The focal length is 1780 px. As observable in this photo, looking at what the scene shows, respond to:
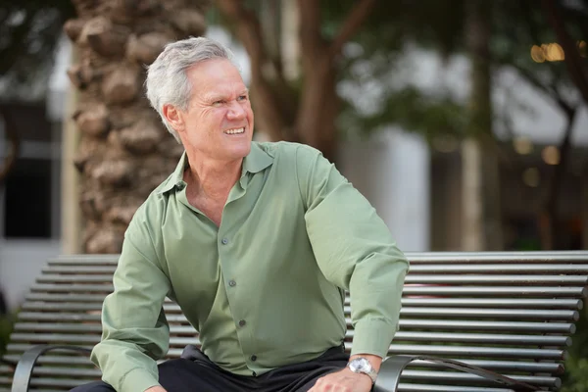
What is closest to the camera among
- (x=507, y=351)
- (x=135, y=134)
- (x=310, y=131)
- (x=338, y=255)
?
(x=338, y=255)

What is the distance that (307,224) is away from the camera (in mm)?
5454

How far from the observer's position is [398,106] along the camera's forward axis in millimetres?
23358

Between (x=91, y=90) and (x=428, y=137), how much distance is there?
1292 centimetres

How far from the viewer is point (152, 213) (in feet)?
19.0

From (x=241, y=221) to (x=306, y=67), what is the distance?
12899 millimetres

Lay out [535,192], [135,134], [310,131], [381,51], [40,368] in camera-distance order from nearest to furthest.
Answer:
[40,368] → [135,134] → [310,131] → [381,51] → [535,192]

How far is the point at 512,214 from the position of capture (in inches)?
1978

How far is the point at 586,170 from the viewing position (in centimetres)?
4819

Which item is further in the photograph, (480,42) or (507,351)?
(480,42)

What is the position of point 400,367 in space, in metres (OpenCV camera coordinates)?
(0.28, 0.45, 4.73)

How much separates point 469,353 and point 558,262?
1.55ft

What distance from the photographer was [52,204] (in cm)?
3998

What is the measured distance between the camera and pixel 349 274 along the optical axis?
515 cm

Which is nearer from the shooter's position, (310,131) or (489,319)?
(489,319)

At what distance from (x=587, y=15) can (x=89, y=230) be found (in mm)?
6965

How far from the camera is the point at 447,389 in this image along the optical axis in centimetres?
646

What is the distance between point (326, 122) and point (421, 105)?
5.41 metres

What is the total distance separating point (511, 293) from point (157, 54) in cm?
441

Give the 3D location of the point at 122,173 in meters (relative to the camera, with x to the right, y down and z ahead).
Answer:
(-1.00, -0.13, 10.35)

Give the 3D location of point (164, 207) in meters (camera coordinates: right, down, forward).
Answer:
(-0.42, 0.04, 5.79)

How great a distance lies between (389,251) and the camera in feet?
16.7

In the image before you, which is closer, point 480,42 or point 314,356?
point 314,356
